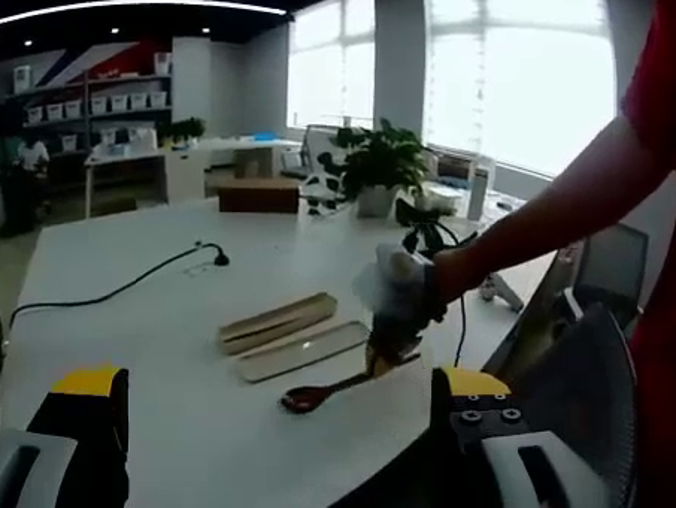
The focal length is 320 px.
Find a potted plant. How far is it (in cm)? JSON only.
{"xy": [384, 163], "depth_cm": 109.4}
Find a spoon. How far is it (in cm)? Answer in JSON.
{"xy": [300, 399], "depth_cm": 38.1}
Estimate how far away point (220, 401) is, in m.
0.387
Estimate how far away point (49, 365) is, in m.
0.381
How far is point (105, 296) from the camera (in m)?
0.587
